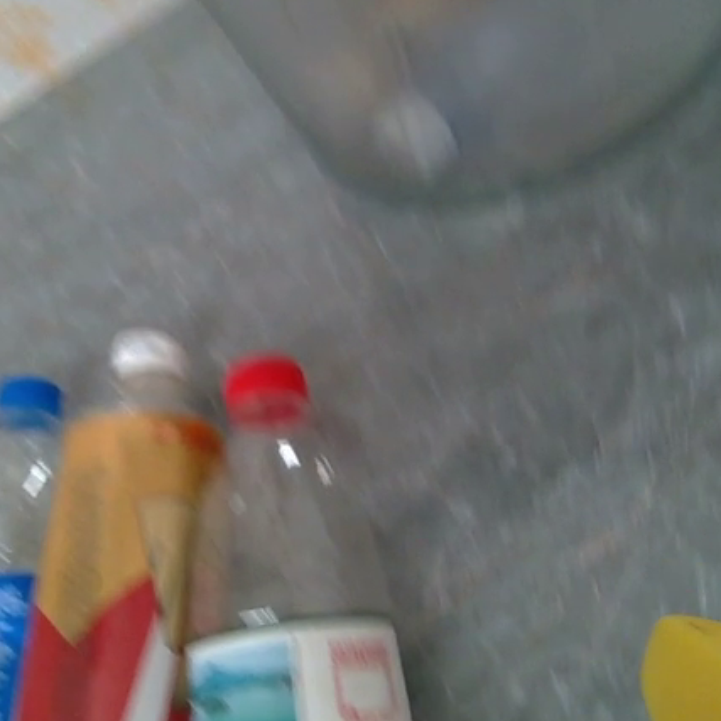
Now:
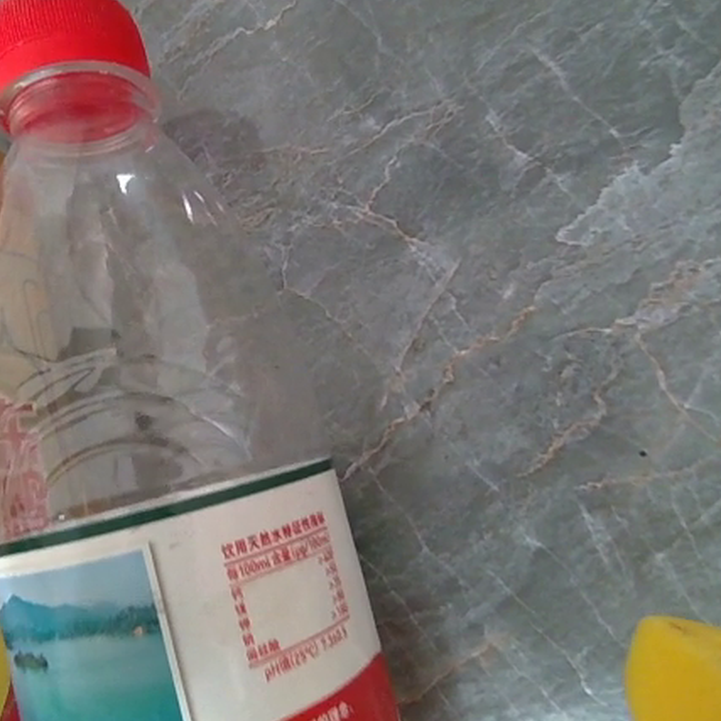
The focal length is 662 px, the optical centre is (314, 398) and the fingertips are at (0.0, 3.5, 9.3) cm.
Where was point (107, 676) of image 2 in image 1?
[260, 709]
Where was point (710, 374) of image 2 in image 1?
[625, 592]
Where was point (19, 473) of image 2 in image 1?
[222, 601]
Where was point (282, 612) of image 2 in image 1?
[360, 691]
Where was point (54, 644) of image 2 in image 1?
[230, 692]
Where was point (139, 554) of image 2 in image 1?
[285, 644]
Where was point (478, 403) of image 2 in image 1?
[487, 601]
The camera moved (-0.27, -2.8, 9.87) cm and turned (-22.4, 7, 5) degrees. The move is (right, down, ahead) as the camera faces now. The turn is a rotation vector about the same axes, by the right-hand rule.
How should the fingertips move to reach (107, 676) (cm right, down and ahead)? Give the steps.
In image 1: (260, 709)
Lens distortion: small
Corrected for the turn = (260, 709) rotated by (22.4, -7, -5) degrees = (200, 439)
Shift in y = 439 - 676 = -237 px
Pixels from centre = 439 - 398 = 41 px
Depth = (focal length × move down - pixels from centre × move ahead) / shift = (662 × (-2.8) - 41 × 9.87) / (-237) = (-1853.6 - 404.67) / (-237) = -2258.27 / (-237) = 9.5 cm
Right of the camera = (x - centre x) × depth / focal length = (107 - 314) × 9.5 / 662 = -3.0 cm
Down from the camera = (y - centre y) × depth / focal length = (676 - 398) × 9.5 / 662 = 4.0 cm
From the fingertips = (right, down, depth) - fingertips = (-3.0, 4.0, 9.5) - (0.0, 3.5, 9.3) = (-3.0, 0.5, 0.2) cm
Between the fingers? maybe
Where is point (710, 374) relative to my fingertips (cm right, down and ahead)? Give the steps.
In image 1: (625, 592)
Lens distortion: small
Corrected for the turn = (625, 592) rotated by (22.4, -7, -5) degrees = (527, 303)
Shift in x = 527 - 710 = -183 px
Pixels from centre = 527 - 314 = 213 px
Depth = (focal length × move right - pixels from centre × move ahead) / shift = (662 × (-0.27) - 213 × 9.87) / (-183) = (-178.74 - 2102.31) / (-183) = -2281.05 / (-183) = 12.5 cm
Right of the camera = (x - centre x) × depth / focal length = (710 - 314) × 12.5 / 662 = 7.5 cm
Down from the camera = (y - centre y) × depth / focal length = (374 - 398) × 12.5 / 662 = -0.5 cm
From the fingertips = (right, down, depth) - fingertips = (7.5, -0.5, 12.5) - (0.0, 3.5, 9.3) = (7.5, -4.0, 3.2) cm
Between the fingers? no
